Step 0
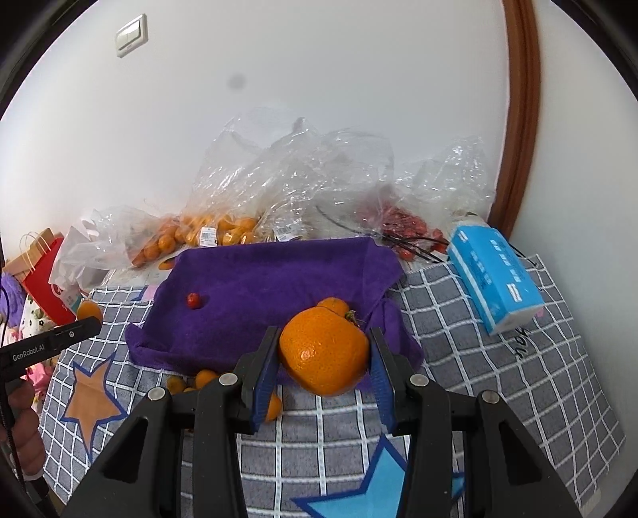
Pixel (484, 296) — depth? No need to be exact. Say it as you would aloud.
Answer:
twenty-seven centimetres
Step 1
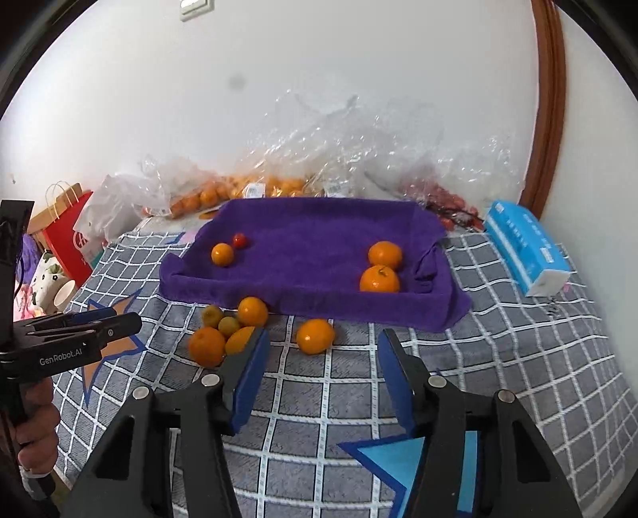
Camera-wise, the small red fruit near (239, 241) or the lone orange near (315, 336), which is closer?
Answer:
the lone orange
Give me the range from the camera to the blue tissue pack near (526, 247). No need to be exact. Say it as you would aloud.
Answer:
twenty-four centimetres
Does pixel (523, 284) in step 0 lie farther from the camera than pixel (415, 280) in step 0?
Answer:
no
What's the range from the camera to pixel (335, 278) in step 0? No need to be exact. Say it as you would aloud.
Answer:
thirty-six centimetres
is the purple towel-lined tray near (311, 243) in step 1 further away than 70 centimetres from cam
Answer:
no
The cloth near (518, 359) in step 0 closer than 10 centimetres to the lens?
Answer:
no
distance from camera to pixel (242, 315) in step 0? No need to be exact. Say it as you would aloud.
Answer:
thirty-two centimetres
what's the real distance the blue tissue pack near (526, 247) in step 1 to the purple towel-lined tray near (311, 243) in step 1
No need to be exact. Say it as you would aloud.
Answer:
thirty-one centimetres
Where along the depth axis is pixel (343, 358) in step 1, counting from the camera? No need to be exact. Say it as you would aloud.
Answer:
twenty-two centimetres
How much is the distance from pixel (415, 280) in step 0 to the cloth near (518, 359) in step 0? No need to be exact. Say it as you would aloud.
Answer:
nineteen centimetres
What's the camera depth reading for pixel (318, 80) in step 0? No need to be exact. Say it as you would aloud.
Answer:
thirty-three centimetres
